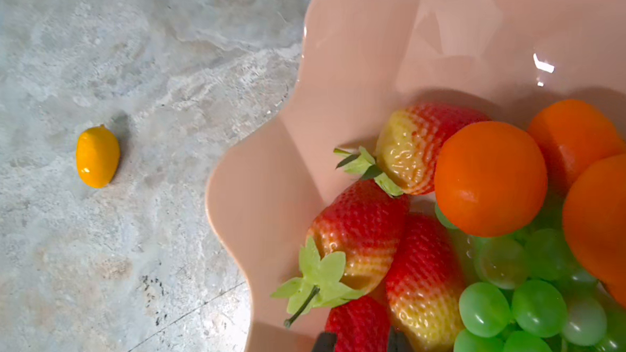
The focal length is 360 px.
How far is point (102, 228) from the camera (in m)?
0.26
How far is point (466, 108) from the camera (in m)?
0.18
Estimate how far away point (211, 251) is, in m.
0.23
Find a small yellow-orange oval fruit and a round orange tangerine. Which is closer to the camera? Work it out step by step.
Small yellow-orange oval fruit: pixel (98, 153), depth ≈ 23.9 cm
Round orange tangerine: pixel (491, 168), depth ≈ 14.0 cm
Depths: 14.0 < 23.9
Closer to the camera: round orange tangerine
